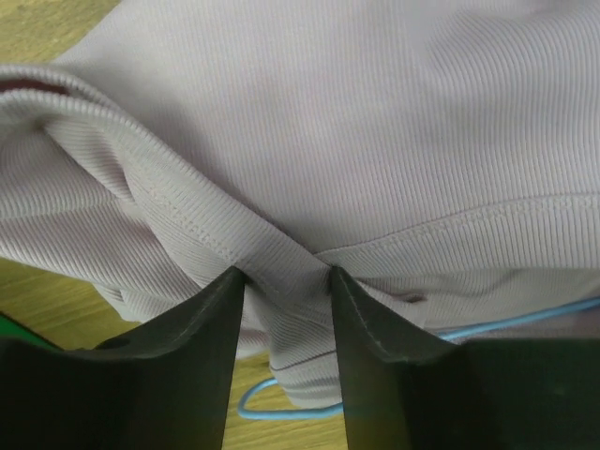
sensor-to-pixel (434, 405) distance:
3.9 cm
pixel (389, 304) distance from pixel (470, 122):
7.5 cm
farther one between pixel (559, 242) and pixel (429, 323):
pixel (429, 323)
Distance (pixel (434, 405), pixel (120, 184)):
13.9 cm
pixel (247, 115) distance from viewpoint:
12.7 cm
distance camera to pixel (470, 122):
11.7 cm
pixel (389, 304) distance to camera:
15.0 cm
